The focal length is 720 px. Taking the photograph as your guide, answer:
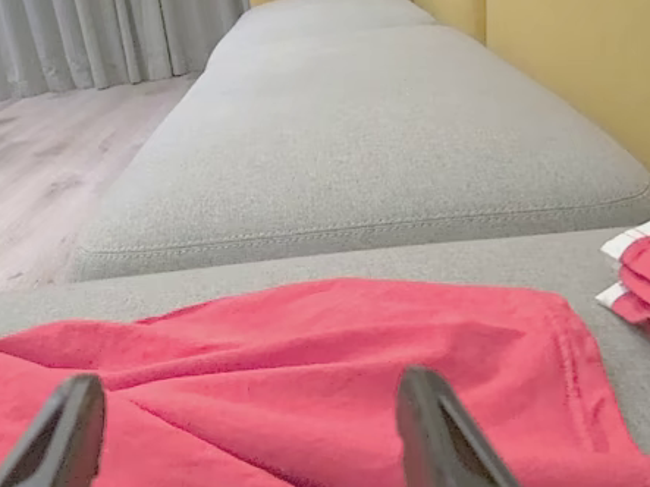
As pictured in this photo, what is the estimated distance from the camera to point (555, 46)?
1081 millimetres

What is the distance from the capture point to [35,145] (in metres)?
2.634

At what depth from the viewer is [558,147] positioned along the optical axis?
706 millimetres

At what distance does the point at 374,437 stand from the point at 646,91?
2.073 feet

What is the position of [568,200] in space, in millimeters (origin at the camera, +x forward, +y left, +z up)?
(626, -197, 33)

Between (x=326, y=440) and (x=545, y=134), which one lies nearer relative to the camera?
(x=326, y=440)

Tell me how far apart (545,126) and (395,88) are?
0.243m

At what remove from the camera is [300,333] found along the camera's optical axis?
0.304m

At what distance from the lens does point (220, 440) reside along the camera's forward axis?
239mm

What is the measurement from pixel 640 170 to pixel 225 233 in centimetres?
36.6

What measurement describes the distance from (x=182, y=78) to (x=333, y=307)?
3.499m

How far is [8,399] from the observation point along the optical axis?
252 mm

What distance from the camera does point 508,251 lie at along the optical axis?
447 millimetres

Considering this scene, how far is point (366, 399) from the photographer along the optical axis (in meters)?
0.268

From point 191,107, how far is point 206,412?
2.817 feet

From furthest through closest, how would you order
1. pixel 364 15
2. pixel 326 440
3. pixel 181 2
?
pixel 181 2 → pixel 364 15 → pixel 326 440

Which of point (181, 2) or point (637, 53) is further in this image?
point (181, 2)

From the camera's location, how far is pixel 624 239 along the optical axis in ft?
1.198

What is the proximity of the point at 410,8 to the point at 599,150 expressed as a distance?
1322 millimetres

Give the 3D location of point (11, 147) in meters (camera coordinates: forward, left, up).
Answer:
(2.635, 1.172, 0.362)

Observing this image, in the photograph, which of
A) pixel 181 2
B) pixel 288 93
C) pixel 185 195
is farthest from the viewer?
pixel 181 2

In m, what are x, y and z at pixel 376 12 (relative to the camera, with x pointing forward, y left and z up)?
(1.913, -0.120, 0.571)
